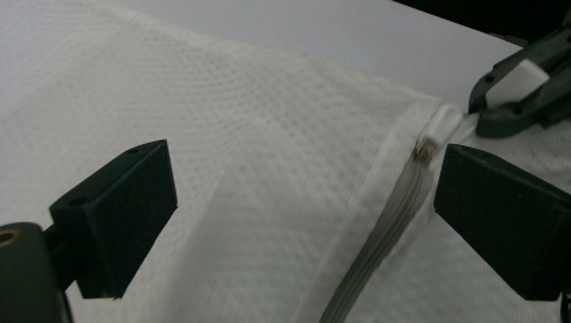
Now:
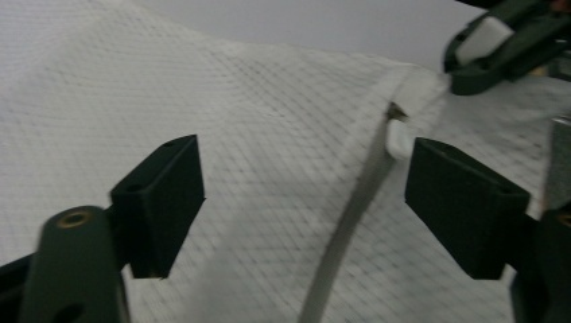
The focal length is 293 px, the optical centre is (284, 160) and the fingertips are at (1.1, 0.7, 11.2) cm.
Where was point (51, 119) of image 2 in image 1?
[58, 133]
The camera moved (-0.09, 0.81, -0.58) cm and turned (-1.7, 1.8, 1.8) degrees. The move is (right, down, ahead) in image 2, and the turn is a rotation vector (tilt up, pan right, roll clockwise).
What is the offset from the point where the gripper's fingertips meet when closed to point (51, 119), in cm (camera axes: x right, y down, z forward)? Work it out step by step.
Same point in image 1: (58, 133)
Lens distortion: small
Corrected for the turn = (58, 133) rotated by (1.7, -1.8, -1.8) degrees = (41, 131)
Disparity in y = 131 - 119 = 12 px
Pixels from centre = 131 - 160 = -29 px
Depth = (focal length * move down - pixels from centre * move ahead) / disparity = (293 * 0.81 - (-29) * (-0.58)) / 12 = (237.33 - 16.82) / 12 = 220.51 / 12 = 18.4 cm
Right of the camera ~ -14.8 cm
Down from the camera ~ -2.7 cm
From the fingertips = (right, down, depth) - fingertips = (-14.8, -2.7, 18.4) - (1.1, 0.7, 11.2) = (-15.9, -3.4, 7.2) cm
Between the fingers? no
